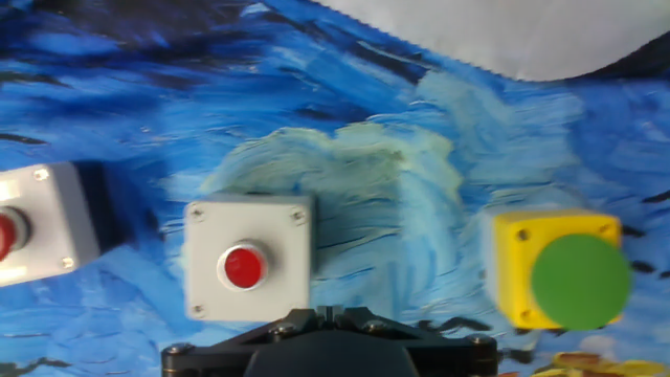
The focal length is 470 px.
(1) 100 millimeters wide hole, the green cap @ <554, 269> pass or not
Answer yes or no.
Solution: yes
(2) I'd like the distance from the camera to the green cap @ <554, 269>. Give it in mm.
Solution: 284 millimeters
